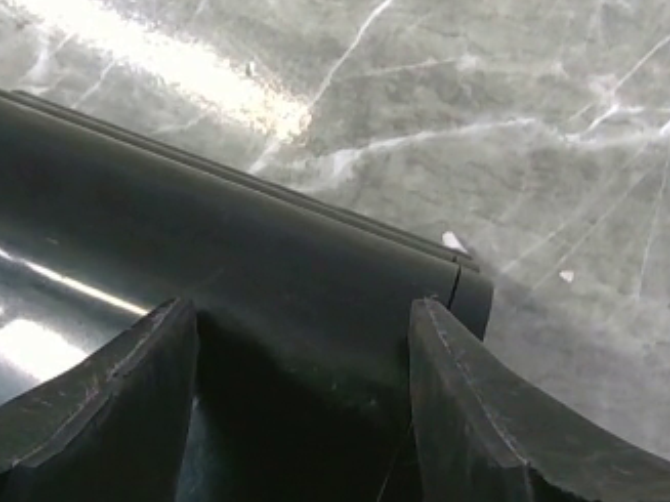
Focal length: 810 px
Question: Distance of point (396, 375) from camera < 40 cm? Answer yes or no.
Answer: Yes

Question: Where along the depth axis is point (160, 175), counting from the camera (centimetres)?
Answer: 17.2

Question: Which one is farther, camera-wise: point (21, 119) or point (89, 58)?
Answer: point (89, 58)

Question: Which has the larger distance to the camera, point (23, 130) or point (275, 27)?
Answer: point (275, 27)

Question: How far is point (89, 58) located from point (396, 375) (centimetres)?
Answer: 25.1

